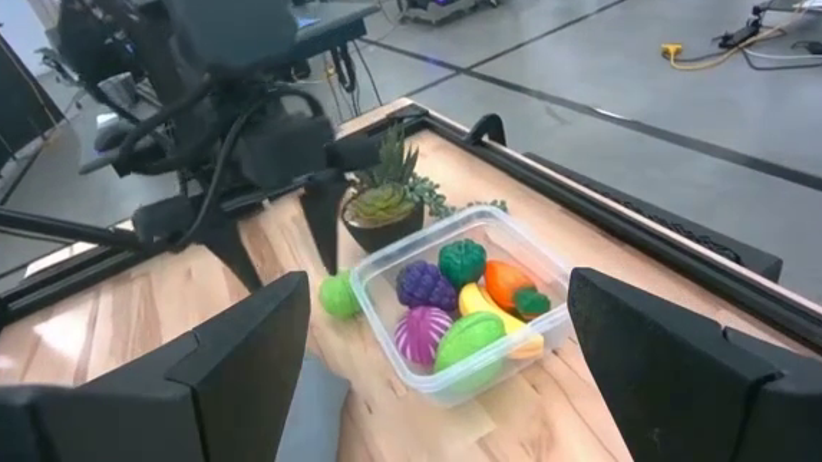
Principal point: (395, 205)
Starting at the gripper's fingertips, how far do you go along each camera axis (x right, y down, z forward) to get to the plant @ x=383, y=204? Answer in centimeters as x, y, z. Answer: [-2.5, -2.1, 42.0]
